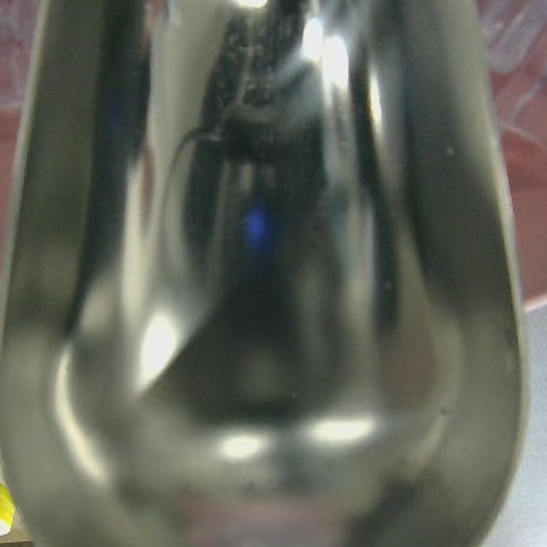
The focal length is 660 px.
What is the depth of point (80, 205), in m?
0.120
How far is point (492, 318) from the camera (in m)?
0.128
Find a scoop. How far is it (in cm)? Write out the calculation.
Pixel: (259, 380)
Endpoints: (2, 328), (519, 328)
Size in the image = 519 - 2 = 517 px
Real size ~ 10.1 cm
Distance = focal length * real size / size in the image = 660 * 10.1 / 517 = 12.9 cm
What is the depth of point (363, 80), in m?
0.118
